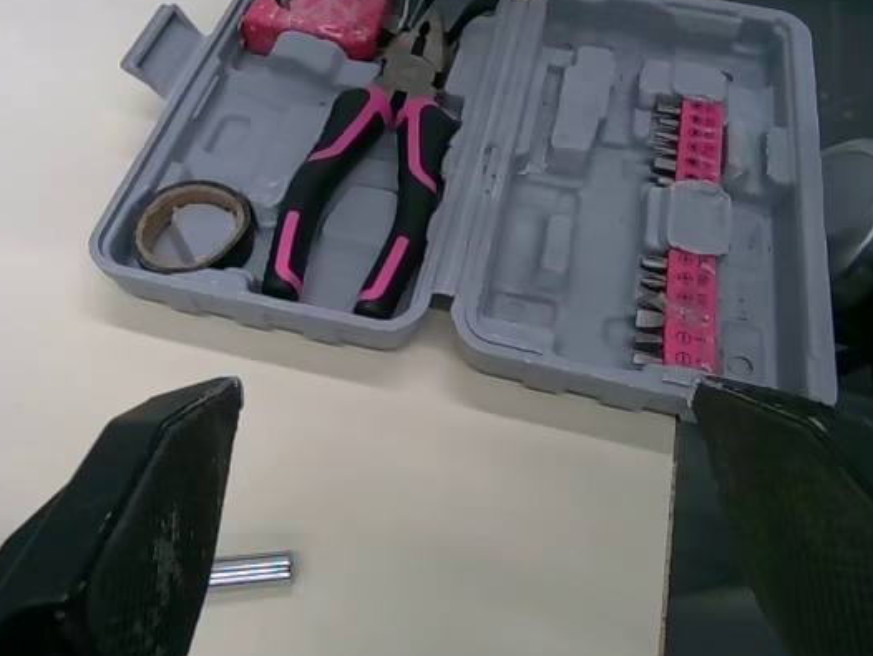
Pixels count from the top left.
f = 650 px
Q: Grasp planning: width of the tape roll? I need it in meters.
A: 0.043 m or so.
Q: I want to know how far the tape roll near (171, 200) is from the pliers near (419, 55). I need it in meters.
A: About 0.120 m apart.
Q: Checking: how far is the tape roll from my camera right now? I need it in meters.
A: It's roughly 0.240 m from the lens.
